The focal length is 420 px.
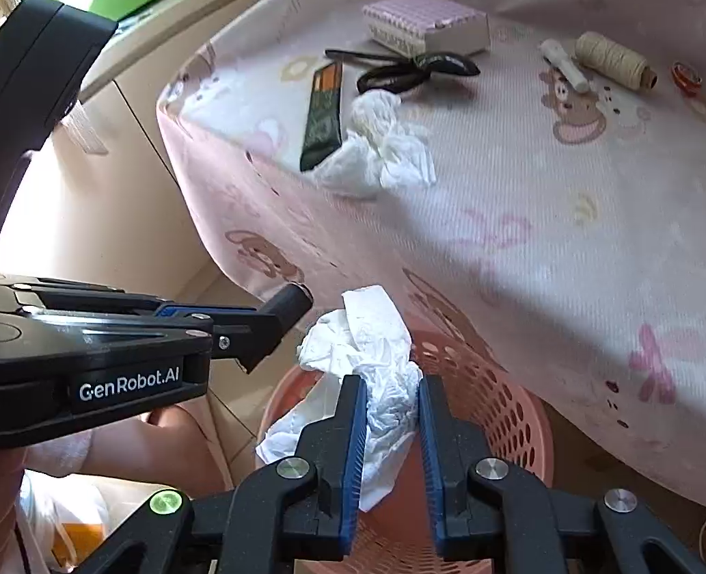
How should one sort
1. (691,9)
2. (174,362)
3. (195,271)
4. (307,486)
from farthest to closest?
(195,271), (691,9), (174,362), (307,486)

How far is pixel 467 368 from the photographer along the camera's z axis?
1.260 feet

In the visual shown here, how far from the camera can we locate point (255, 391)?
1.992 ft

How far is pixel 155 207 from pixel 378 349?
0.51m

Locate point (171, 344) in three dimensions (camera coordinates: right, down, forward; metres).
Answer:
(-0.048, 0.015, 0.103)

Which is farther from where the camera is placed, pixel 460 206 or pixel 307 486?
pixel 460 206

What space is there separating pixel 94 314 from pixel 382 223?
0.376ft

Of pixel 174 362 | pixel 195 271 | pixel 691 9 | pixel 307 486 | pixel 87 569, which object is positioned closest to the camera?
pixel 87 569

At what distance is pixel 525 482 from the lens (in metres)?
0.07

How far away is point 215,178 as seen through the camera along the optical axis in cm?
33.2

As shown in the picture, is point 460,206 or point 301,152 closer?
point 460,206

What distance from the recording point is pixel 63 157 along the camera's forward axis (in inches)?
15.46

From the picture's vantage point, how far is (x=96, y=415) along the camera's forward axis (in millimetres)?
79

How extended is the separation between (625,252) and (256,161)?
0.18 meters

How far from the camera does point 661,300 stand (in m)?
0.12

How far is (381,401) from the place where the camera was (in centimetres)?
12.4

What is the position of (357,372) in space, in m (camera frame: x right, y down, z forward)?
(0.001, 0.028, 0.134)

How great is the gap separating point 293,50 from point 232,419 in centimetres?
50.6

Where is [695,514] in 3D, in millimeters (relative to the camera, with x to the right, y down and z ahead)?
(436, 306, 348)

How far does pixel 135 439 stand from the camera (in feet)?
1.36

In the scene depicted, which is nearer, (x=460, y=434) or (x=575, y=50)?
(x=460, y=434)

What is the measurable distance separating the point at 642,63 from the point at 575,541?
244 mm

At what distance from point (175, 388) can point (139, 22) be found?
48.9cm
